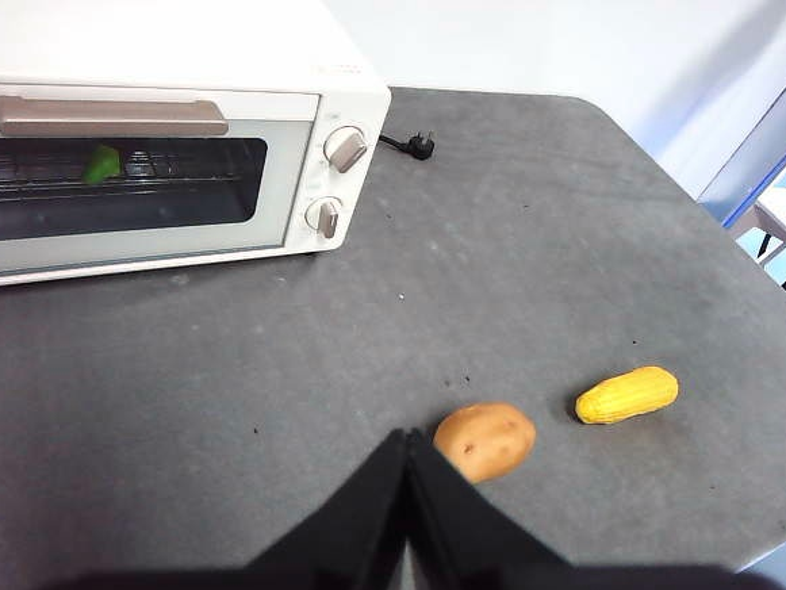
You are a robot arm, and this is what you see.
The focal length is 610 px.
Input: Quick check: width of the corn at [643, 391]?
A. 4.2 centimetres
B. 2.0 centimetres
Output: A.
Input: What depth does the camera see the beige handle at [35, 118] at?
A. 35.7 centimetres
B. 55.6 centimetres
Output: A.
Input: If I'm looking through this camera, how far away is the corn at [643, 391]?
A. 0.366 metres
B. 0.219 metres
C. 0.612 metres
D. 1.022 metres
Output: C.
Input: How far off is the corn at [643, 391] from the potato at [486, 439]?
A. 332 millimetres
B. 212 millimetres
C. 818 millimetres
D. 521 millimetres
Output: B.
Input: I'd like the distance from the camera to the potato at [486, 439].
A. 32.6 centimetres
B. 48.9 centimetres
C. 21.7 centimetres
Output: B.
